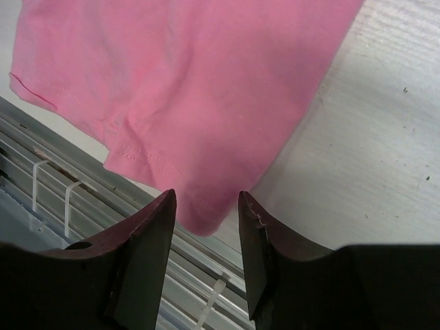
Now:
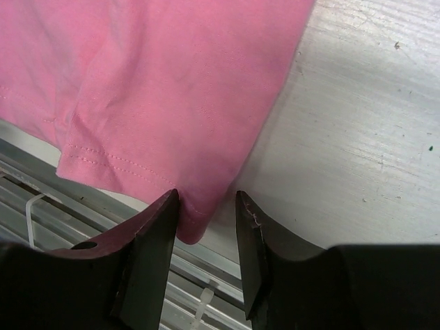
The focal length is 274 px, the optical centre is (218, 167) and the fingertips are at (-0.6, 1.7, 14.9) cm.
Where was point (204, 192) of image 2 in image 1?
[222, 193]
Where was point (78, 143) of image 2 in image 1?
[125, 143]
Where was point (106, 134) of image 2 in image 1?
[148, 137]
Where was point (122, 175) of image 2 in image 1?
[157, 172]
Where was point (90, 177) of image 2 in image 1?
[131, 172]
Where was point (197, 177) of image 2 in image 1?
[220, 179]
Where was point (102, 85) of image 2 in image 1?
[151, 97]
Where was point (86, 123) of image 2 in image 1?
[133, 126]
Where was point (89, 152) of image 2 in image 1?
[133, 150]
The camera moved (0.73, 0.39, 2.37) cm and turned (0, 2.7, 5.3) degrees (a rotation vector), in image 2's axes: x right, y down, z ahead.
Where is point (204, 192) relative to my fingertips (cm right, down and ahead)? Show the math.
Match in image 1: (222, 193)
Lens distortion: small
With the camera's turn undone = (222, 193) rotated by (0, -2.7, -5.3) degrees = (211, 193)
Disparity in x = 211 - 204 = 7 px, too small to triangulate
Depth ~ 14.9 cm
Right of the camera = (x - centre x) * depth / focal length = (204 - 218) * 14.9 / 274 = -0.8 cm
Down from the camera = (y - centre y) * depth / focal length = (192 - 167) * 14.9 / 274 = 1.4 cm
Offset = (right, down, depth) - fingertips = (-0.8, 1.4, 14.9) - (-0.6, 1.7, 14.9) = (-0.2, -0.3, 0.0) cm
Between the fingers? yes
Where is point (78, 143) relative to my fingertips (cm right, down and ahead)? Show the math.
Match in image 1: (125, 143)
Lens distortion: small
With the camera's turn undone = (125, 143) rotated by (0, -2.7, -5.3) degrees = (109, 152)
Disparity in x = 109 - 78 = 31 px
Pixels from centre = 109 - 218 = -109 px
Depth = (focal length * move right - pixels from centre * move ahead) / disparity = (274 * 0.73 - (-109) * 2.37) / 31 = (200.02 - (-258.33)) / 31 = 458.35 / 31 = 14.8 cm
Right of the camera = (x - centre x) * depth / focal length = (78 - 218) * 14.8 / 274 = -7.6 cm
Down from the camera = (y - centre y) * depth / focal length = (143 - 167) * 14.8 / 274 = -1.3 cm
Offset = (right, down, depth) - fingertips = (-7.6, -1.3, 14.8) - (-0.6, 1.7, 14.9) = (-7.0, -3.0, -0.1) cm
Between the fingers? no
